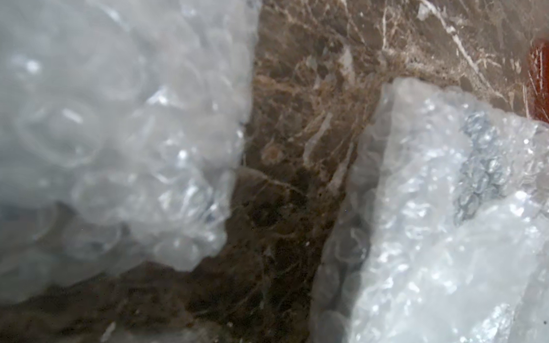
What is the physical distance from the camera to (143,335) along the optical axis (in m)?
0.089

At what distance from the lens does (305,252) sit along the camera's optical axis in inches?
4.72

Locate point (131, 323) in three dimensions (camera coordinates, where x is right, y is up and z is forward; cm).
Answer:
(-3.4, -3.4, 8.7)

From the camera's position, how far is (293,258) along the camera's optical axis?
116mm

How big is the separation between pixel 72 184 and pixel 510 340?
146mm

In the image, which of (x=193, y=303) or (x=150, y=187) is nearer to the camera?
(x=150, y=187)

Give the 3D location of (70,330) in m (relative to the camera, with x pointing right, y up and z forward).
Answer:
(-0.044, -0.033, 0.080)

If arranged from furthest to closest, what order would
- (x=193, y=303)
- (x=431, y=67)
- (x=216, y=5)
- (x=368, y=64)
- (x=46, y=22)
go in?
(x=431, y=67), (x=368, y=64), (x=193, y=303), (x=216, y=5), (x=46, y=22)

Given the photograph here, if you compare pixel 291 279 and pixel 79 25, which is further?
pixel 291 279

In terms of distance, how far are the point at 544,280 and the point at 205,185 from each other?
13.3 cm

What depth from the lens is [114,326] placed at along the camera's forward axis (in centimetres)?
8.5

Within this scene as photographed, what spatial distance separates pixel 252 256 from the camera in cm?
10.7

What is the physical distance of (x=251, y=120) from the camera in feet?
0.361

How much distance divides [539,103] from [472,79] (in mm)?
152

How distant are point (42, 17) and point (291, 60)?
82mm

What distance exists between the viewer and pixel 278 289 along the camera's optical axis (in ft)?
0.368

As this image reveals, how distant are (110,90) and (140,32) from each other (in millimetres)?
11

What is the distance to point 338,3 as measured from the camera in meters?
0.137

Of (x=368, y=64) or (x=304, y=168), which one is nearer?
(x=304, y=168)

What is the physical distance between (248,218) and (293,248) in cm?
2.1

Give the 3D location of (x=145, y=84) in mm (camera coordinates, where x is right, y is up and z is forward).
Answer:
(-20, 13, 59)

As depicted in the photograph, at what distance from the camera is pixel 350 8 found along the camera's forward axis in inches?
5.58

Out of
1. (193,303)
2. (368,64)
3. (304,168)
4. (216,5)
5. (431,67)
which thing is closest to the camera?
(216,5)
